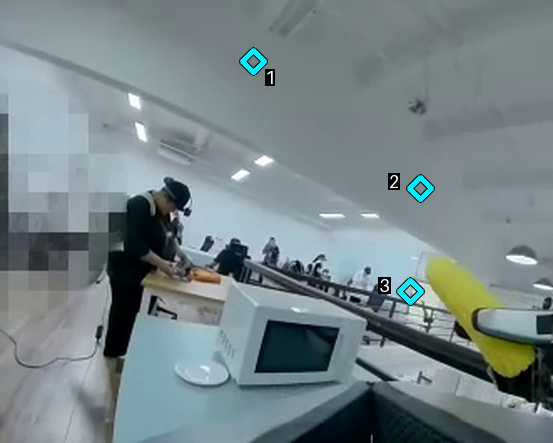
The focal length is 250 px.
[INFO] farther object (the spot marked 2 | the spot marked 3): The spot marked 3
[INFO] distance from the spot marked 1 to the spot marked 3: 16.5 ft
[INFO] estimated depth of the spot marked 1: 8.5 ft
